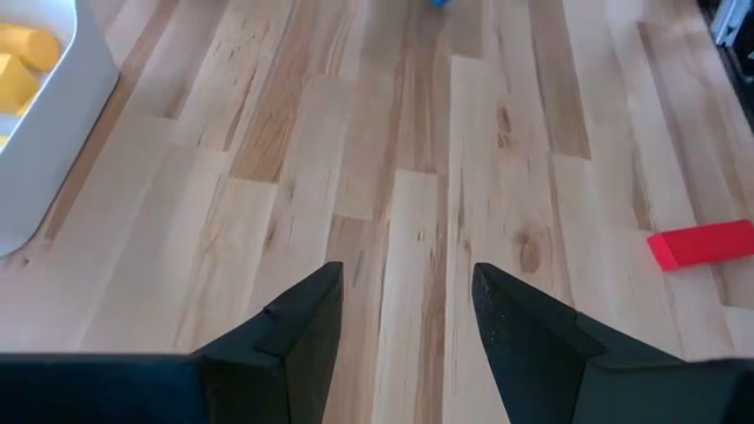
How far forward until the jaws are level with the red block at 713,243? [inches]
7.2
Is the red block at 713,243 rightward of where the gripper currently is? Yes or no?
yes
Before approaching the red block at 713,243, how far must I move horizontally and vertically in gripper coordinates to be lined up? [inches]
10.1 right and 2.7 down
